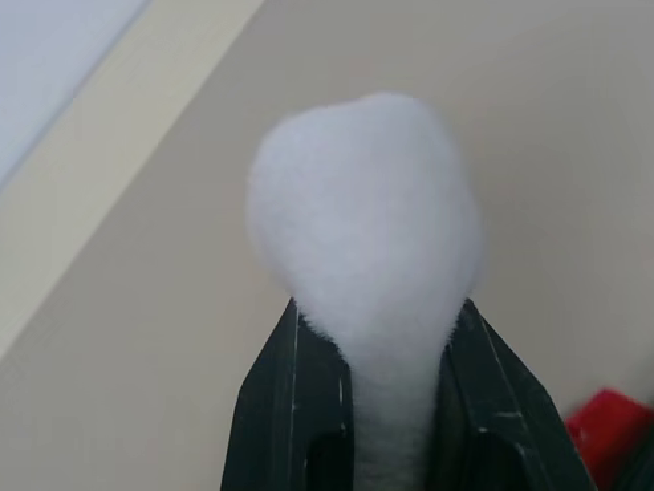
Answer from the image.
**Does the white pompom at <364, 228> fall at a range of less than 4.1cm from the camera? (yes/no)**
No.

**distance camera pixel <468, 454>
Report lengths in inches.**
2.4in.

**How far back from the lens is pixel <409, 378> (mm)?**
66mm.

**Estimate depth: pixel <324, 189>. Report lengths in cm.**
7.0cm.

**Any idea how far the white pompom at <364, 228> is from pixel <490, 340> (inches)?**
0.9in.

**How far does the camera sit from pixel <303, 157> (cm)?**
7.2cm.

